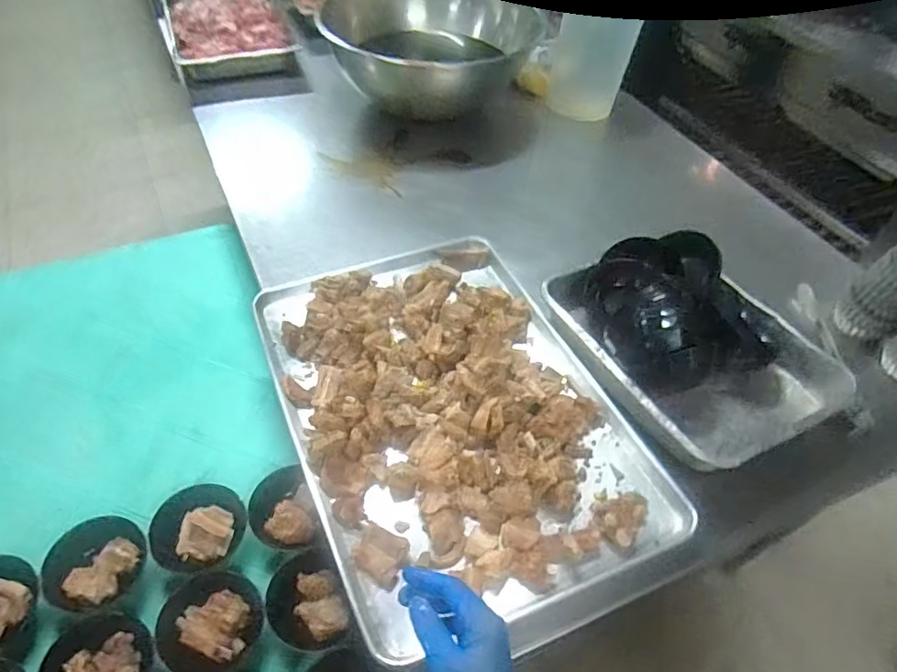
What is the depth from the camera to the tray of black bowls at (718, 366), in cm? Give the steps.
Opposite edges: (602, 254), (796, 437)
Physical size parallel to the image plane ≈ 42.2 cm
Apparent size = sqrt((796 - 602)^2 + (437 - 254)^2) = 267 px
Focal length ≈ 560 px
Depth = focal length * physical size / apparent size = 560 * 42.2 / 267 = 88.5 cm
